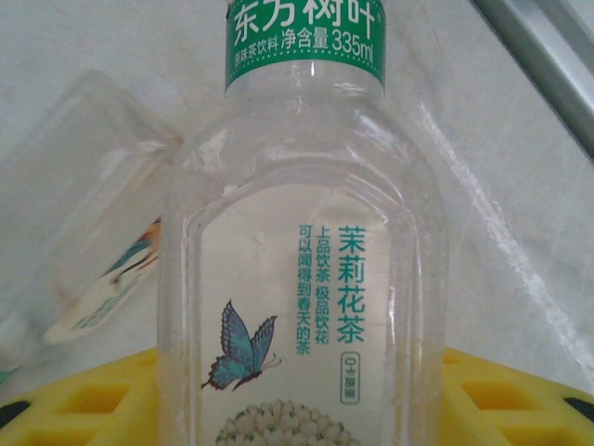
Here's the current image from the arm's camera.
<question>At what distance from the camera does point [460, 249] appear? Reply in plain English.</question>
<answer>Somewhere near 15.1 cm.</answer>
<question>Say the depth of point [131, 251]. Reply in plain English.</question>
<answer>13.6 cm from the camera.</answer>
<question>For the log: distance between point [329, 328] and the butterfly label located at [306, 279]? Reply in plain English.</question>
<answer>0.9 cm</answer>
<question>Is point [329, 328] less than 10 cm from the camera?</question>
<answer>Yes</answer>
